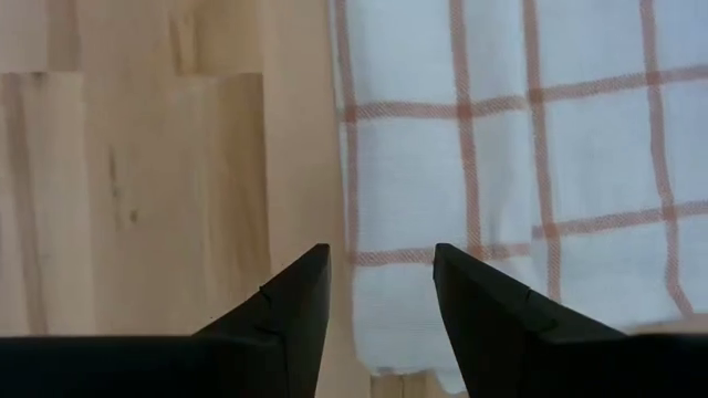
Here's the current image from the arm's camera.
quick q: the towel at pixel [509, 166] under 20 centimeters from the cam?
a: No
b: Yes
b
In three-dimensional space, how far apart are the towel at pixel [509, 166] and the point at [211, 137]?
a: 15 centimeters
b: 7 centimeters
a
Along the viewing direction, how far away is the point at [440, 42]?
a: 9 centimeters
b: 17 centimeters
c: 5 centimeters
b
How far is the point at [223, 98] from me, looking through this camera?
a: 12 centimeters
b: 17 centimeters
b
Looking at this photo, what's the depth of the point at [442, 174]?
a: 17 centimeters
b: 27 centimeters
a
